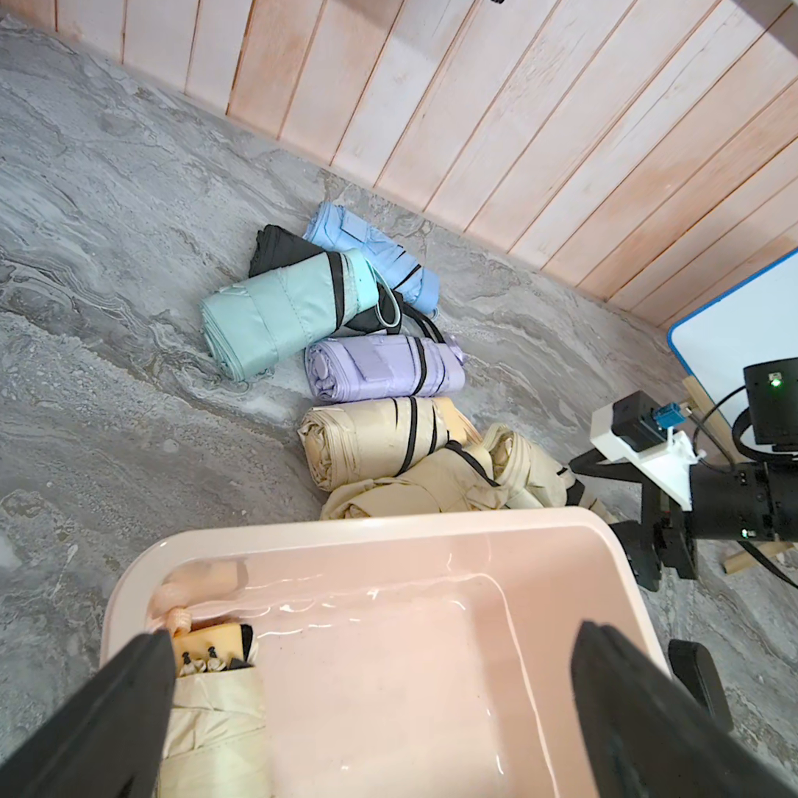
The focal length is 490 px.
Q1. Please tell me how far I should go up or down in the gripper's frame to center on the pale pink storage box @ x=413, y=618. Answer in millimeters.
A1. down: 240mm

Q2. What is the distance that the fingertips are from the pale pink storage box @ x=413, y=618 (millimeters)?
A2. 309mm

